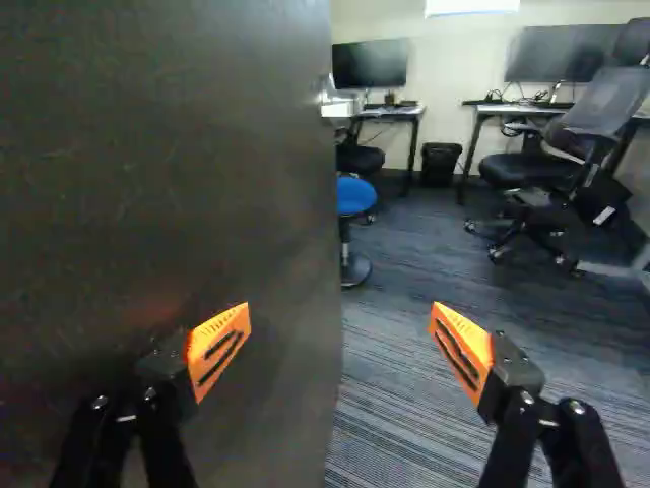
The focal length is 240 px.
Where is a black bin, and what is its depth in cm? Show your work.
Position in the image: (440, 165)
Edge pixels: (441, 142), (441, 187)
Size in the image = 187 - 142 = 45 px
True size: about 44.6 cm
Depth = focal length * true size / size in the image = 240 * 44.6 / 45 = 237.9 cm
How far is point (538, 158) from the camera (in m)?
1.52
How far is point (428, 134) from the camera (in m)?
2.56
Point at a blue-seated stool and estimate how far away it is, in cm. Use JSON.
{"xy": [353, 196], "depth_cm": 118.5}
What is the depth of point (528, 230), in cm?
168.1
